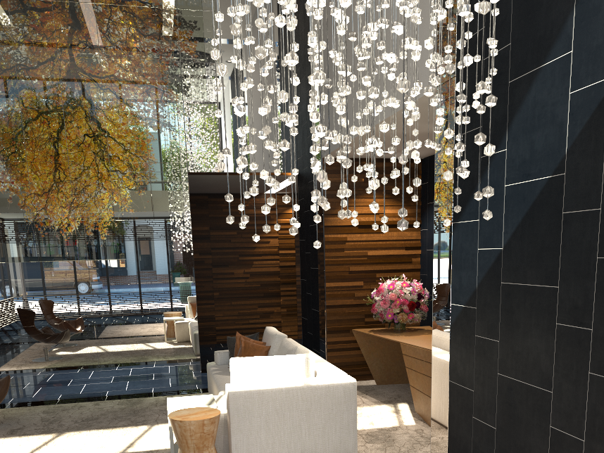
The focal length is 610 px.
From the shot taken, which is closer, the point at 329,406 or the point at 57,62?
the point at 329,406

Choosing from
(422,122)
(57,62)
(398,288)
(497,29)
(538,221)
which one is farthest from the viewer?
(57,62)

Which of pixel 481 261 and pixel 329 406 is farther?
pixel 329 406

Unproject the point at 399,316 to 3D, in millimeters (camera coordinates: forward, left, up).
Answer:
(6831, -1104, -1001)

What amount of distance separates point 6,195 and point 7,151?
0.49 meters

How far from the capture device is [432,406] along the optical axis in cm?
453

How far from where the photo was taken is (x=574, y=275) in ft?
9.89

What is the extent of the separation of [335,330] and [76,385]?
3.60 metres

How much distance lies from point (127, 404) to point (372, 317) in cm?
322

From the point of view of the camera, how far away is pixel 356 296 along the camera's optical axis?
7772 millimetres

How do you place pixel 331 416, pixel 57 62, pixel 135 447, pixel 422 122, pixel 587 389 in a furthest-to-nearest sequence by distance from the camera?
pixel 57 62
pixel 422 122
pixel 135 447
pixel 331 416
pixel 587 389

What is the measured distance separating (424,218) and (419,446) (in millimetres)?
3572

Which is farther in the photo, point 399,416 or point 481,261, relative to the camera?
point 399,416

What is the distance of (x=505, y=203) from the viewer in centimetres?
368

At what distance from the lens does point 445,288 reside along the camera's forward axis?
14.4ft

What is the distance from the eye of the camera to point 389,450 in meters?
4.87

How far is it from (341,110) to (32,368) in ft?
22.8

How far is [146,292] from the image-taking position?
8.55 m

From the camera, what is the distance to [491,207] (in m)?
3.82

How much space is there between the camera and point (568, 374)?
2.99 m

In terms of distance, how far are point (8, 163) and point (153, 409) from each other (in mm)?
3281

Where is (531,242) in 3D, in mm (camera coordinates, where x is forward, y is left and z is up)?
(3391, -1257, -86)

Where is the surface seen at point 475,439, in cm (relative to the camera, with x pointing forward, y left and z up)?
(386, -117, -140)
